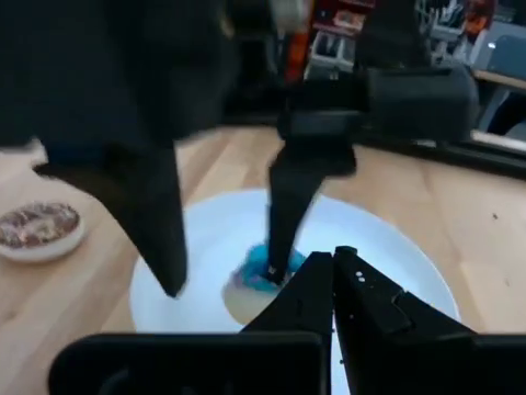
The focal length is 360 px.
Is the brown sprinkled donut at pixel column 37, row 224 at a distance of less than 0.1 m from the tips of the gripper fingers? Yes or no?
no
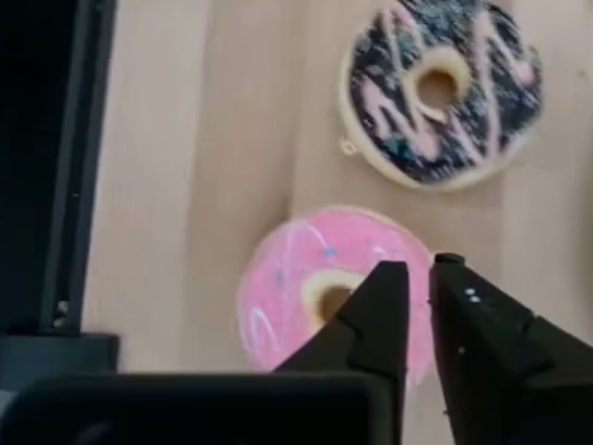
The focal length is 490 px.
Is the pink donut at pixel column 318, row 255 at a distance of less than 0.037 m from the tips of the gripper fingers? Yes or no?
no
